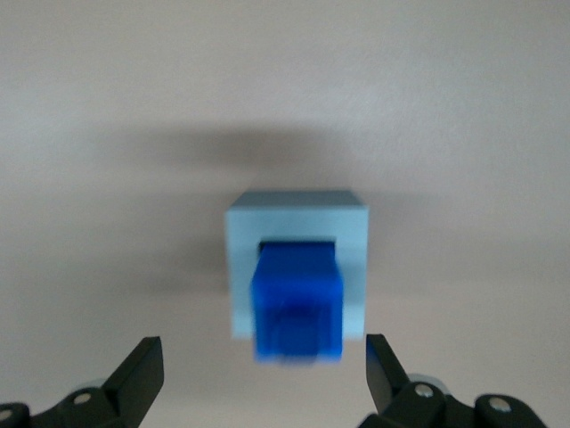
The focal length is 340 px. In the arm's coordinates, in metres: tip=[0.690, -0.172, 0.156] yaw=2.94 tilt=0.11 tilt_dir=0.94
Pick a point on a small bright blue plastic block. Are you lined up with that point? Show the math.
Small bright blue plastic block: at (297, 280)
Going straight down, the gripper lands at: (271, 311)
Offset right in the picture: about 0.013 m
Offset up in the picture: about 0.015 m
Picture right, in the arm's axes = (cos(yaw), sin(yaw)) = (cos(2.94), sin(2.94)) = (-0.980, 0.200)
Picture up, in the arm's axes = (-sin(yaw), cos(yaw)) = (-0.200, -0.980)
Move = offset right * picture right + offset up * picture up = 0.013 * (-0.980, 0.200) + 0.015 * (-0.200, -0.980) = (-0.016, -0.012) m
Goal = tip + move = (0.690, -0.172) + (-0.016, -0.012) = (0.674, -0.184) m
Length of the move = sqrt((-0.016)^2 + (-0.012)^2) = 0.02000 m
Lined up (within 0.02 m)? 0.02000 >= 0.02, so no
